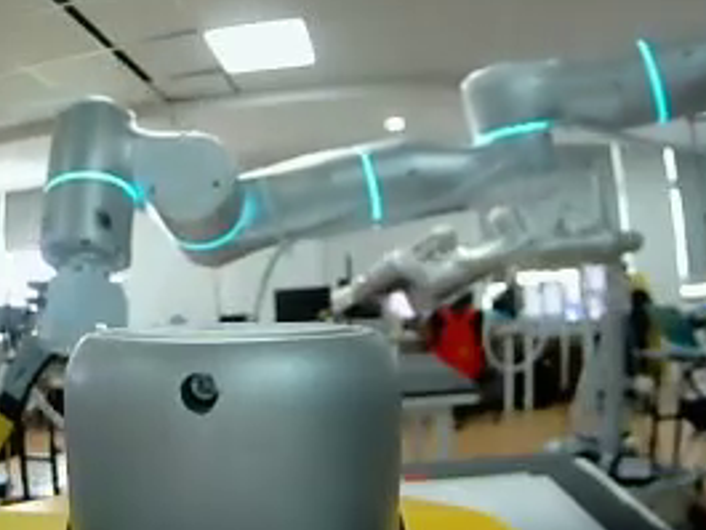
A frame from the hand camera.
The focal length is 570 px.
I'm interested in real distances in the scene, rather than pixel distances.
**What's the straight distance from point column 171, row 179 over to point column 411, row 9?**
approximately 2.89 meters

**the depth at point column 201, row 54?**
approximately 3.34 meters

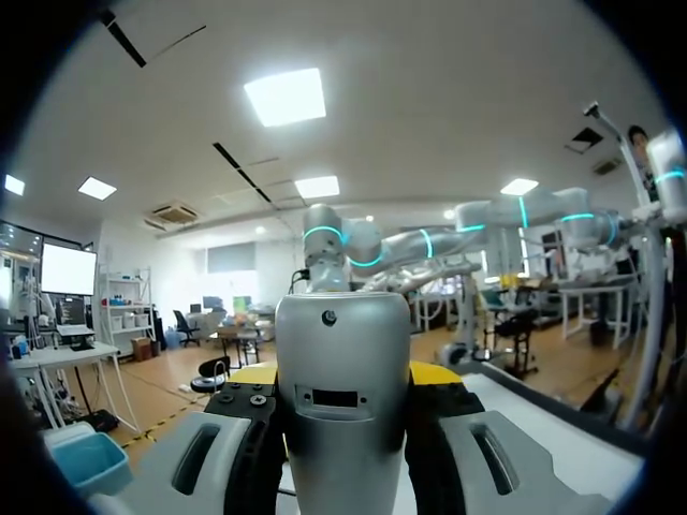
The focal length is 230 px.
**What's the straight distance from point column 188, row 208 over to point column 353, row 428?**
approximately 4.19 meters

**the depth at point column 173, row 307?**
approximately 3.92 meters

